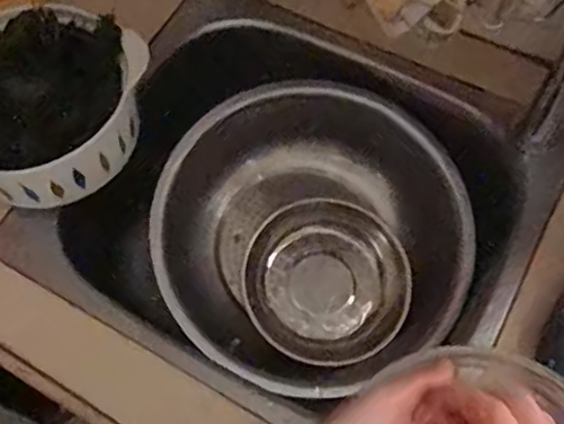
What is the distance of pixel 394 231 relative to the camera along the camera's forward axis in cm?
69.3

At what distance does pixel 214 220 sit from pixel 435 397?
360 mm

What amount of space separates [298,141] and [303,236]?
3.89 inches

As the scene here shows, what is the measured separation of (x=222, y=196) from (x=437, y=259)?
233 mm

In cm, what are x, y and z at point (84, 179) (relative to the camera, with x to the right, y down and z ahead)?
(-16.5, -2.7, 53.1)

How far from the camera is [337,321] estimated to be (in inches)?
26.23

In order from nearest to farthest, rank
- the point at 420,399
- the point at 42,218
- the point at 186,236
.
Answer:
the point at 420,399, the point at 42,218, the point at 186,236

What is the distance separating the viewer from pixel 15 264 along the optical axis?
0.566 meters

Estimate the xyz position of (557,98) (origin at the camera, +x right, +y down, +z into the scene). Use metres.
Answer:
(0.225, -0.092, 0.535)

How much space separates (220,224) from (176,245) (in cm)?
6.9

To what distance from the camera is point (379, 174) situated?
27.11 inches

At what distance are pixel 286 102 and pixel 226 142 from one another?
73mm

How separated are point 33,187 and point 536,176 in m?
0.436

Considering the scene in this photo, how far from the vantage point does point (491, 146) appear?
0.650 m

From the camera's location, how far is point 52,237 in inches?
22.80

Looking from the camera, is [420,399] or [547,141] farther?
[547,141]

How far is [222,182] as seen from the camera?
66.4cm

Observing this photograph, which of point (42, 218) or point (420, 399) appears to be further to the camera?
point (42, 218)

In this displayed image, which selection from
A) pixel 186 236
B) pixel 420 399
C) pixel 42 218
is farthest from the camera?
pixel 186 236

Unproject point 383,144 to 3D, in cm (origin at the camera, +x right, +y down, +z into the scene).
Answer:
(10.6, -7.0, 67.9)

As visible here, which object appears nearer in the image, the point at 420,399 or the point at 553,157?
the point at 420,399

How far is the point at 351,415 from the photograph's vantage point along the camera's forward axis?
33.4 centimetres

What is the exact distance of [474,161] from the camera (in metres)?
0.660
